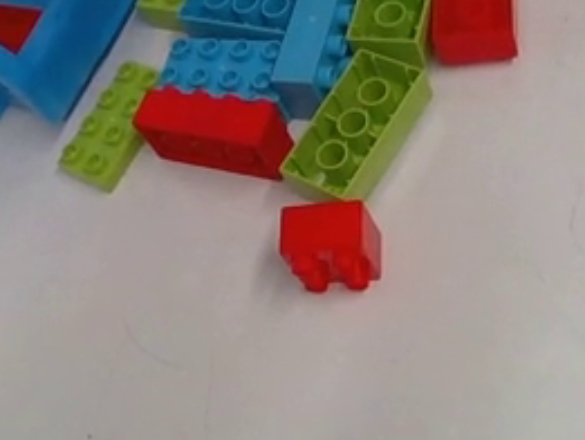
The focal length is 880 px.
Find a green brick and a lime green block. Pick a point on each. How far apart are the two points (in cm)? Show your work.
Green brick: at (391, 19), depth ~ 37.9 cm
Lime green block: at (355, 135), depth ~ 34.9 cm
Gap across the image ~ 5.4 cm
Depth gap = 37.9 - 34.9 = 3.0 cm
Distance = sqrt(gap across the image**2 + depth gap**2) = sqrt(5.4**2 + 3.0**2) = 6.2 cm
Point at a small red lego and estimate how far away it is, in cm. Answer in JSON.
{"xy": [330, 241], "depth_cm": 31.9}
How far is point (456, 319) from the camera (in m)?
0.32
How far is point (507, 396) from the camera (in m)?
0.30
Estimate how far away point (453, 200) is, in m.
0.34
